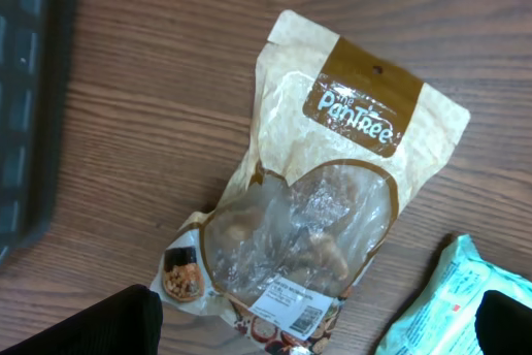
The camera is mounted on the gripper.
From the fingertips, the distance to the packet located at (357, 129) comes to 0.151 meters.
